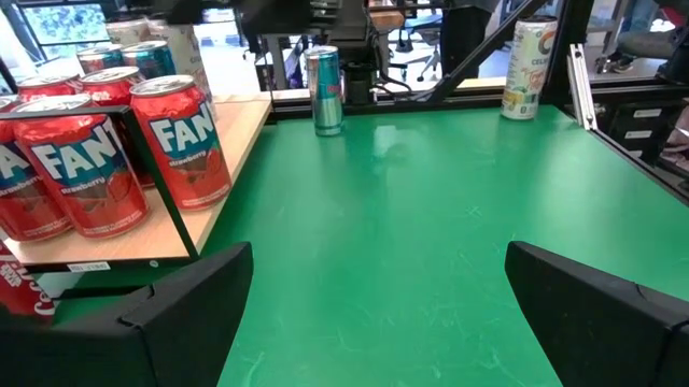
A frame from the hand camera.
(1) What's the distance to the spot at 522,33 from the camera position? (in centimeters) Answer in a sentence.
Solution: The camera is 55.4 cm from the spot at 522,33.
(2) Which of the spot at 151,333 or the spot at 148,108 is the shorter distance from the camera? Answer in a sentence.
Solution: Pretty sure it's the spot at 151,333.
(3) Who's farther from the camera here, the spot at 424,197 or the spot at 578,43? Answer in a sentence.
Solution: The spot at 578,43 is the farther one.
(4) From this vantage point, how far off is the spot at 360,108? (in centimeters) Tell me briefly.
Solution: Somewhere near 67.7 cm.
(5) Distance of the spot at 578,43 relative to the spot at 388,101? (in centimeters) Answer in a sentence.
Solution: The distance is about 35.5 cm.
(6) So how far away from us is the spot at 388,101 in this picture? (in centimeters) Answer in a sentence.
Solution: It's about 68.5 cm away.
